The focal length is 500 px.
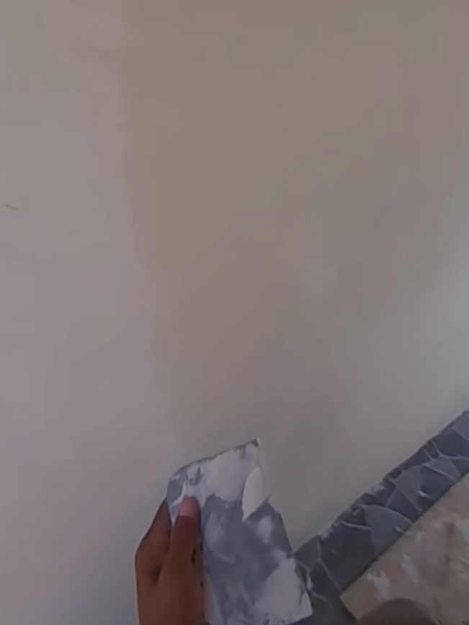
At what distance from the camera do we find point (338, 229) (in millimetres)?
501

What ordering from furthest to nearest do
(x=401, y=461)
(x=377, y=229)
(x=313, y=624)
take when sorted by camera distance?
(x=401, y=461) > (x=313, y=624) > (x=377, y=229)

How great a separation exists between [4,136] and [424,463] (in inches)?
41.54

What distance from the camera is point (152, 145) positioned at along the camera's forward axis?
0.322 metres

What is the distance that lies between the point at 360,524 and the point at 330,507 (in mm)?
84

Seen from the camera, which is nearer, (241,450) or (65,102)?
(65,102)

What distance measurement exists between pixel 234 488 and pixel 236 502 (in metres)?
0.012

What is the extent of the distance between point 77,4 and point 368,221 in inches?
14.07

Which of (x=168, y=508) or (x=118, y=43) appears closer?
(x=118, y=43)

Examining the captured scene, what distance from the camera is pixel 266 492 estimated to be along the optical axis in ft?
1.452

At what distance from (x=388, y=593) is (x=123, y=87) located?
0.928m

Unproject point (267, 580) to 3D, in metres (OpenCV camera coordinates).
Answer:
(0.027, 0.216, 0.415)

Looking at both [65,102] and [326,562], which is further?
[326,562]

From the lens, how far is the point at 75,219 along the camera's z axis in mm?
307

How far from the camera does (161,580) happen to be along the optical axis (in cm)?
40.1

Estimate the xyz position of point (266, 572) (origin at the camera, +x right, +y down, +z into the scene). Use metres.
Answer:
(0.027, 0.211, 0.417)

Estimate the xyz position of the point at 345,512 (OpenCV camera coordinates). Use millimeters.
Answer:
(215, 386, 983)

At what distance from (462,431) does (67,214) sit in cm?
107.5

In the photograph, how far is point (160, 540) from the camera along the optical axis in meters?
0.427

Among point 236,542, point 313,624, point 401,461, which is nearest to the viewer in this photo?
point 236,542

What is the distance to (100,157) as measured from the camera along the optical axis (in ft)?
0.966

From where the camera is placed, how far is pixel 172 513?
44.6 cm

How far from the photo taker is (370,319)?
609mm
